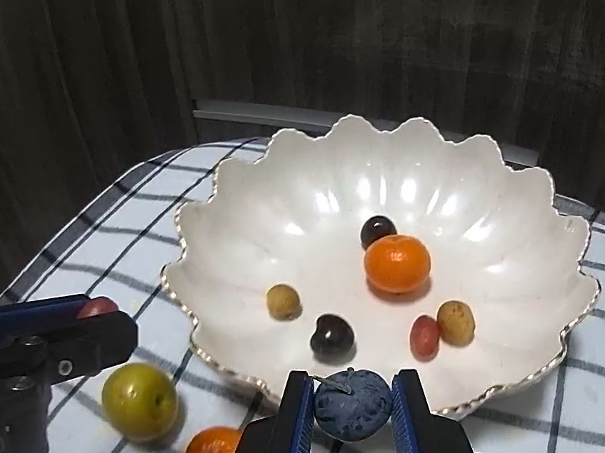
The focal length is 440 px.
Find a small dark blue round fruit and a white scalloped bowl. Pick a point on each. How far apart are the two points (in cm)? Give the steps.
Small dark blue round fruit: pixel (348, 416), depth ≈ 11.4 cm
White scalloped bowl: pixel (284, 217), depth ≈ 36.6 cm
Offset across the image ≈ 9.9 cm
Depth offset = 36.6 - 11.4 = 25.2 cm
Straight-line distance = √(offset across the image² + depth offset²) = √(9.9² + 25.2²) = 27.1 cm
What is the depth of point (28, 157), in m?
0.752
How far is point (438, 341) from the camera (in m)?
0.288
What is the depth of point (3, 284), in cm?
75.9
